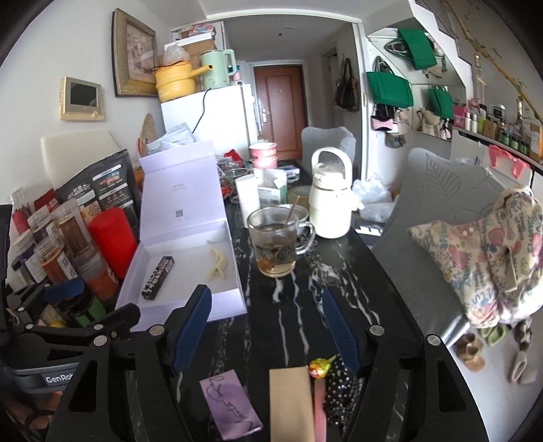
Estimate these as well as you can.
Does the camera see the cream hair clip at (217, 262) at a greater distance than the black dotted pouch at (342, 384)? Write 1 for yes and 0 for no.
1
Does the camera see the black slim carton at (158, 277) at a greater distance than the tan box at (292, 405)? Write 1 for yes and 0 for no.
1
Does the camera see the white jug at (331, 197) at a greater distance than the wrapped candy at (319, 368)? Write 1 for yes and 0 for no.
1
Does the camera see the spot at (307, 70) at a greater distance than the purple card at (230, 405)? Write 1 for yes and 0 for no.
1
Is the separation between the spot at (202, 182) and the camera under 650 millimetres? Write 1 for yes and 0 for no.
1
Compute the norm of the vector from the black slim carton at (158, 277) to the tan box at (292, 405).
33.8 centimetres
